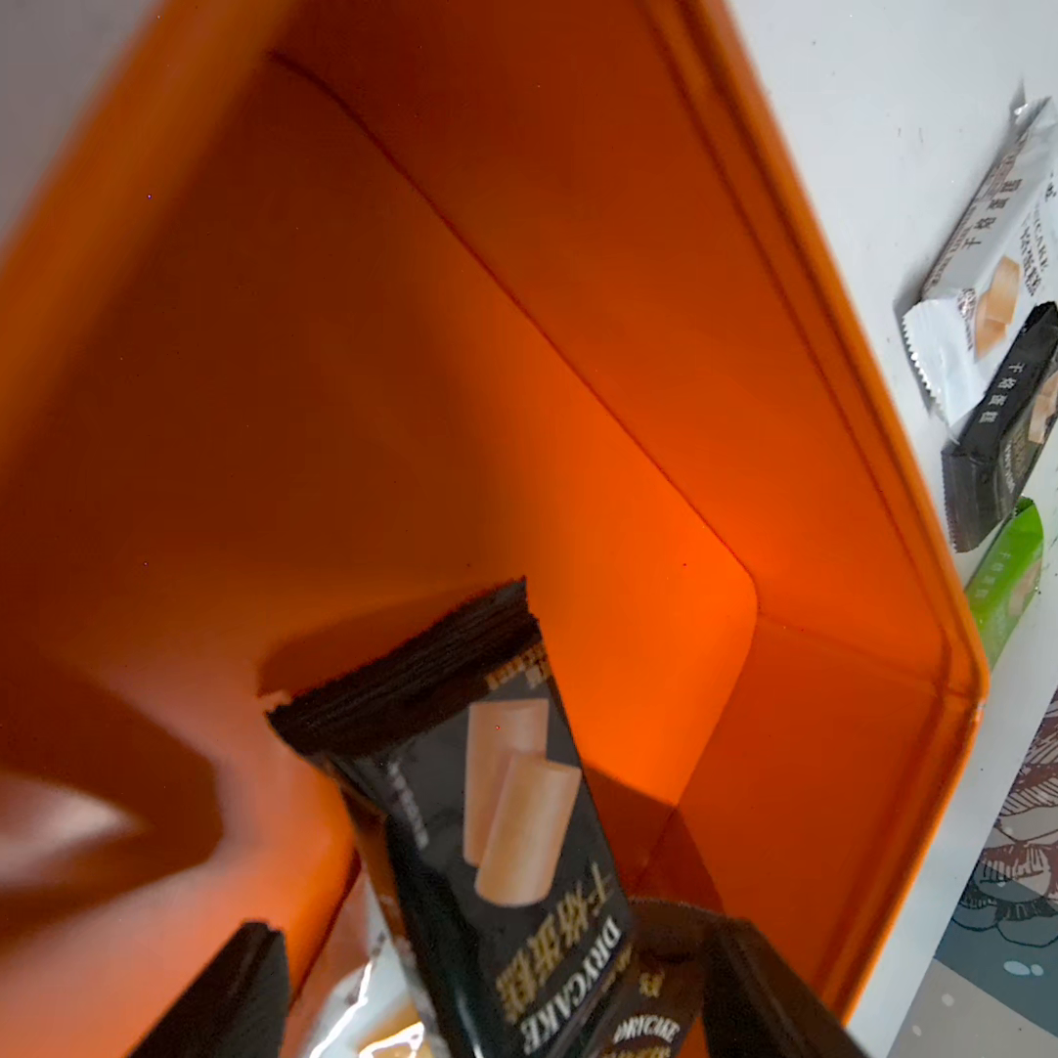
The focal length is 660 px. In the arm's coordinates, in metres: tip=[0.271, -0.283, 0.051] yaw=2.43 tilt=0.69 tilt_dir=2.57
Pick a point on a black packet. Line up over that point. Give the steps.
Black packet: at (440, 735)
Where the gripper would land: (464, 906)
Offset right in the picture: about 0.004 m
Offset up in the picture: about 0.021 m
Picture right, in the arm's axes = (cos(yaw), sin(yaw)) = (cos(2.43), sin(2.43)) = (-0.757, 0.653)
Picture up, in the arm's axes = (-sin(yaw), cos(yaw)) = (-0.653, -0.757)
Move = offset right * picture right + offset up * picture up = 0.004 * (-0.757, 0.653) + 0.021 * (-0.653, -0.757) = (-0.017, -0.013) m
Goal = tip + move = (0.271, -0.283) + (-0.017, -0.013) = (0.254, -0.296) m
Length of the move = sqrt((-0.017)^2 + (-0.013)^2) = 0.021 m
Lined up to begin with (within 0.02 m)? 0.021 >= 0.02, so no
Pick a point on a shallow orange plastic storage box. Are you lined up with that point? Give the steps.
Shallow orange plastic storage box: at (407, 324)
Where the gripper would land: (464, 906)
Offset right in the picture: about 0.013 m (as if seen from straight overhead; perspective puts the point's pixel left of the landing spot)
Offset up in the picture: about 0.078 m
Picture right, in the arm's axes = (cos(yaw), sin(yaw)) = (cos(2.43), sin(2.43)) = (-0.757, 0.653)
Picture up, in the arm's axes = (-sin(yaw), cos(yaw)) = (-0.653, -0.757)
Move = offset right * picture right + offset up * picture up = 0.013 * (-0.757, 0.653) + 0.078 * (-0.653, -0.757) = (-0.061, -0.051) m
Goal = tip + move = (0.271, -0.283) + (-0.061, -0.051) = (0.210, -0.334) m
Length of the move = sqrt((-0.061)^2 + (-0.051)^2) = 0.080 m
Lined up (within 0.02 m)? 0.080 >= 0.02, so no
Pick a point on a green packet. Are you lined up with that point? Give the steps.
Green packet: at (1000, 589)
Where the gripper would land: (464, 906)
Offset right in the picture: about 0.310 m
Offset up in the picture: about -0.038 m (as if seen from straight overhead; perspective puts the point's pixel above the landing spot)
Picture right, in the arm's axes = (cos(yaw), sin(yaw)) = (cos(2.43), sin(2.43)) = (-0.757, 0.653)
Picture up, in the arm's axes = (-sin(yaw), cos(yaw)) = (-0.653, -0.757)
Move = offset right * picture right + offset up * picture up = 0.310 * (-0.757, 0.653) + (-0.038) * (-0.653, -0.757) = (-0.210, 0.231) m
Goal = tip + move = (0.271, -0.283) + (-0.210, 0.231) = (0.061, -0.052) m
Length of the move = sqrt((-0.210)^2 + 0.231^2) = 0.312 m
Lined up (within 0.02 m)? 0.312 >= 0.02, so no
